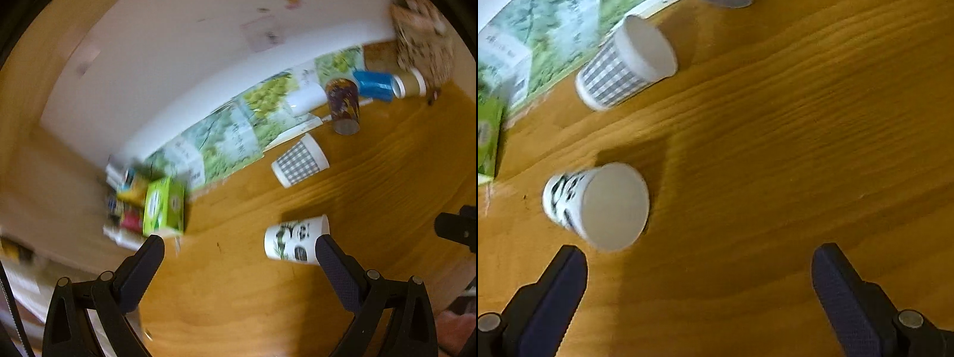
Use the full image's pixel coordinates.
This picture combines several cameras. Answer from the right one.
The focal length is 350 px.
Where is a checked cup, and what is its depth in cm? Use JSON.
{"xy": [625, 70], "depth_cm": 30.3}
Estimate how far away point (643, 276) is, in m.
0.29
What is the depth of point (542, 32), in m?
0.49
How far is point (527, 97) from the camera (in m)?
0.48
